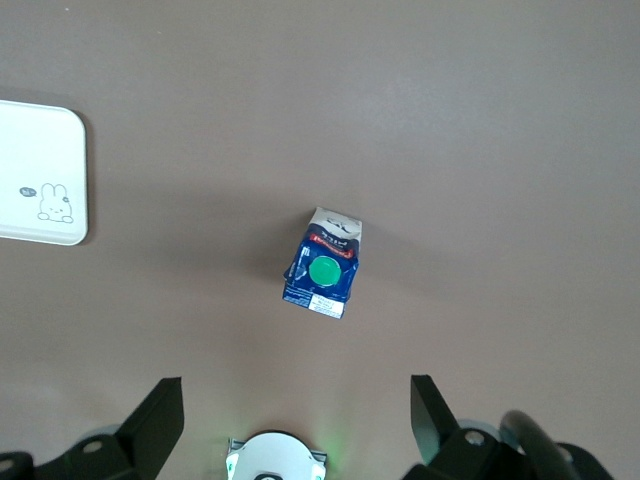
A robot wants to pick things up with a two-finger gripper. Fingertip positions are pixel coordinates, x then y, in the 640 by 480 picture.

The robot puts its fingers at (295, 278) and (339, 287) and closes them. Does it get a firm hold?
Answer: No

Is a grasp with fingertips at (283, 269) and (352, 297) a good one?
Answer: Yes

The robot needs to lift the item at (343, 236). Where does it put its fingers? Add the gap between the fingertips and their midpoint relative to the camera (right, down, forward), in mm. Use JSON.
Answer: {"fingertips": [[285, 266], [355, 285]], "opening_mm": 86, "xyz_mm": [-2, 40, 455]}

